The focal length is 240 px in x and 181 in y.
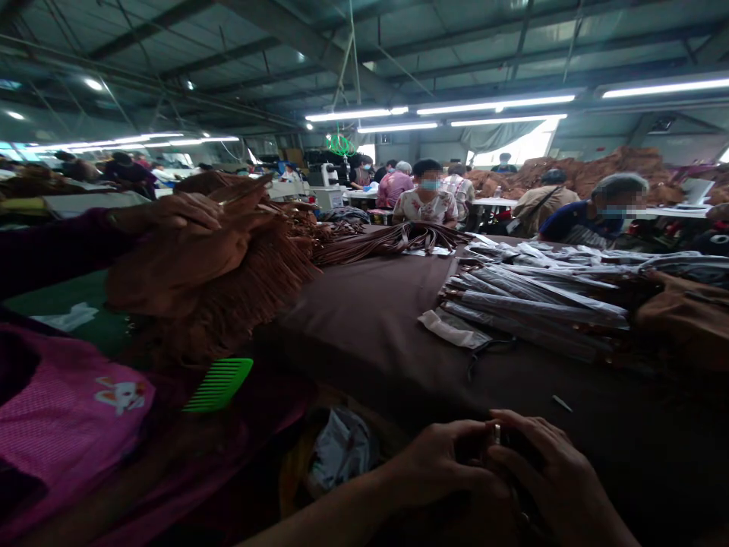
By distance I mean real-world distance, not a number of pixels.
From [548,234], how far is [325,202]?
2.627m

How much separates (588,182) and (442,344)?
11.326 ft

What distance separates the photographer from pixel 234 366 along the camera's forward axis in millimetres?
464

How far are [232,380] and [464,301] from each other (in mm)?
509

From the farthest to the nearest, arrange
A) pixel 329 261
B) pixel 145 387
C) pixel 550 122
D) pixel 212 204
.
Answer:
pixel 550 122, pixel 329 261, pixel 145 387, pixel 212 204

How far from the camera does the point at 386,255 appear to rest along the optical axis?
0.941 m

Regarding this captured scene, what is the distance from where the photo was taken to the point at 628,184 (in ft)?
3.125

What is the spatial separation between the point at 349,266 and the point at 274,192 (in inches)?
240.98

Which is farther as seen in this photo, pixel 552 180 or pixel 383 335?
pixel 552 180

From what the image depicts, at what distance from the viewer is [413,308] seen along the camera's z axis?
0.579 m

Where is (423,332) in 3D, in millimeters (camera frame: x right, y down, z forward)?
(130, 169, 499)

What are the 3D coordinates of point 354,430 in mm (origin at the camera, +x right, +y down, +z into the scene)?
(-23, 558, 654)

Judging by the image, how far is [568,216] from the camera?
117.5 cm

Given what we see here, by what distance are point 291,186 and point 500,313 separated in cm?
655.0

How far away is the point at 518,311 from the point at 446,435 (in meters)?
0.353

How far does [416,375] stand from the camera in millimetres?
399

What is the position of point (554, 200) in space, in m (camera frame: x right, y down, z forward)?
(1.633, -0.831, 1.804)

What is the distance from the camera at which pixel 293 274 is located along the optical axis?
0.448 m

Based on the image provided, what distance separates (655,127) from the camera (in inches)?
193.31

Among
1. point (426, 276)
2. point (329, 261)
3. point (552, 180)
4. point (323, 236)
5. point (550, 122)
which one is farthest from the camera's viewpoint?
point (550, 122)

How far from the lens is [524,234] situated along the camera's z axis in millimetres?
2057

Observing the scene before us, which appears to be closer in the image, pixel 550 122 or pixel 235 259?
pixel 235 259

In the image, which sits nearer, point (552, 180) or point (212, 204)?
point (212, 204)
